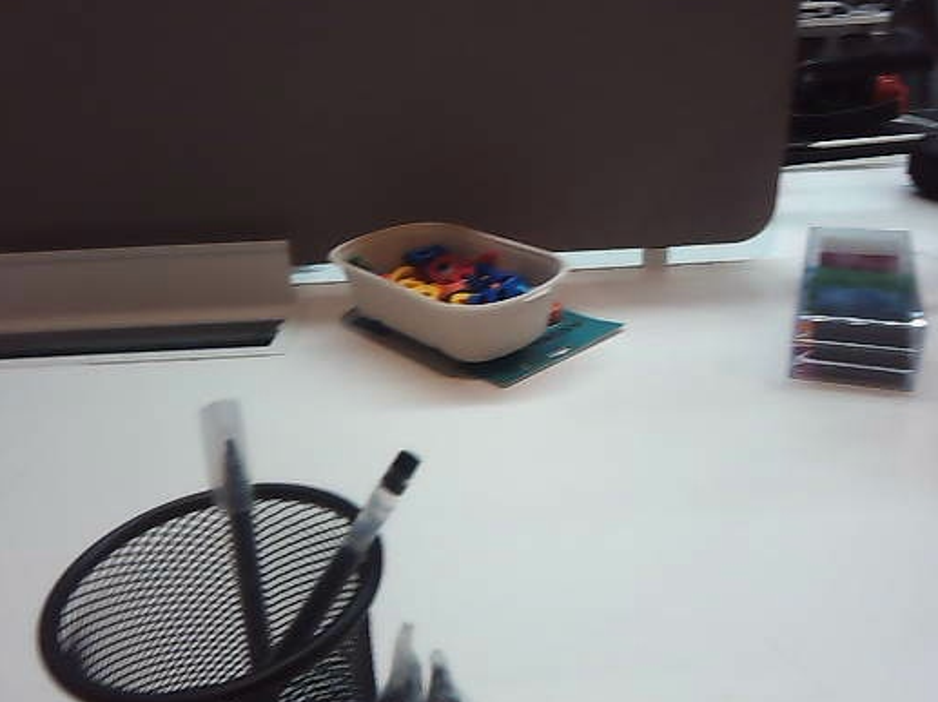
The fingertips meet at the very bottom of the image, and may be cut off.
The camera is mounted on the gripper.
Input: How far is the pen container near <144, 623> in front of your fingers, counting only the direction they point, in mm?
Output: 108 millimeters.
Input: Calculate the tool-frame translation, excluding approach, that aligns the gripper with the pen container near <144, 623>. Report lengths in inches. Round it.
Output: Left 4 inches / down 5 inches.
